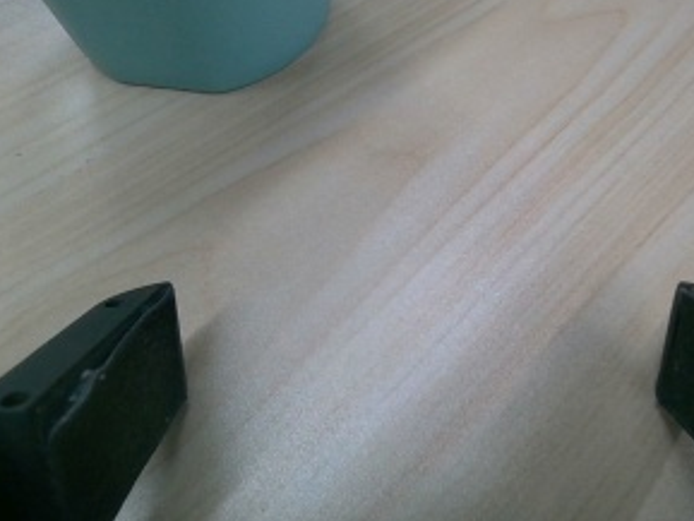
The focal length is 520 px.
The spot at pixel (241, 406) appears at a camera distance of 10.1 cm.
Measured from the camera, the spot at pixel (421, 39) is 14.7 cm away.
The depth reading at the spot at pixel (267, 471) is 9.5 cm.
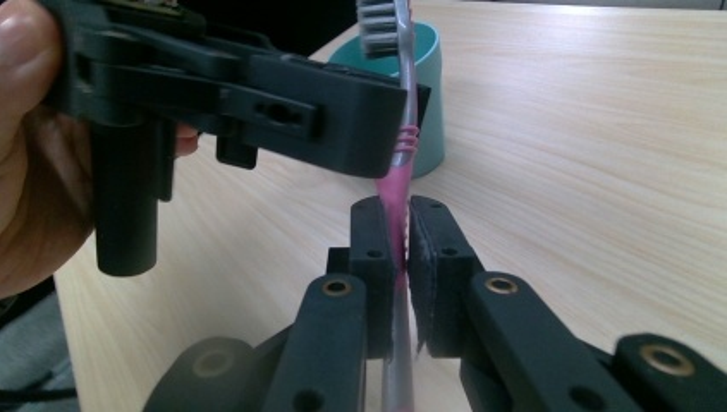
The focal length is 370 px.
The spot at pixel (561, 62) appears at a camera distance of 36.1 cm.
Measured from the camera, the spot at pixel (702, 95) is 28.1 cm away.
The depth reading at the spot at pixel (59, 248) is 15.4 cm.
